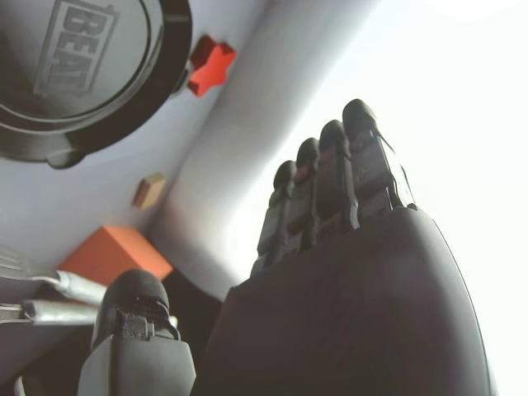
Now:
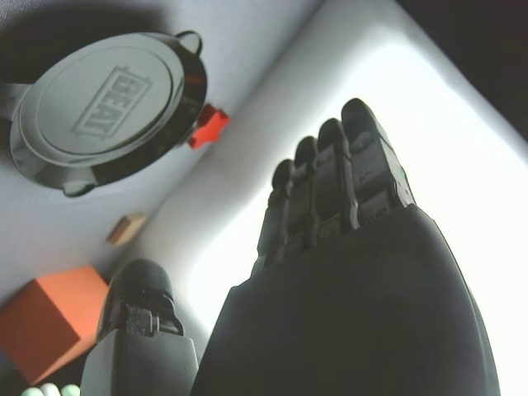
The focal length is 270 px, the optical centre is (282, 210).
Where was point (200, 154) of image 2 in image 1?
[211, 101]
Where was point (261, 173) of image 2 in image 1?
[282, 118]
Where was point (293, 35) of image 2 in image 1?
out of view
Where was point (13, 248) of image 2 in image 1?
[30, 224]
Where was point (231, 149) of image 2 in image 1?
[245, 92]
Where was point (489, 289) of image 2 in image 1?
out of view
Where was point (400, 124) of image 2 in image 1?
[464, 31]
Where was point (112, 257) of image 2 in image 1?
[145, 219]
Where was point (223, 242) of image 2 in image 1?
[250, 199]
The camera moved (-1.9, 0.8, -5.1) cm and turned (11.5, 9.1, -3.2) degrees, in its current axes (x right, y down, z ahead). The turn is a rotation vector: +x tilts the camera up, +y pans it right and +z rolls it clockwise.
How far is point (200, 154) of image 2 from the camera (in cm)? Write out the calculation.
Match in image 1: (211, 101)
Lens distortion: small
Corrected for the turn = (211, 101) rotated by (-11.5, -9.1, 3.2) degrees = (173, 151)
Parallax in x = 173 - 200 = -27 px
Pixels from centre = 173 - 282 = -109 px
Depth = (focal length · move right - pixels from centre · move ahead) / parallax = (270 · (-1.9) - (-109) · (-5.1)) / (-27) = (-513 - 555.9) / (-27) = -1068.9 / (-27) = 39.6 cm
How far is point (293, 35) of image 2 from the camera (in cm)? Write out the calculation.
Match in image 1: out of view, so can't triangulate
Depth ≈ 33.4 cm
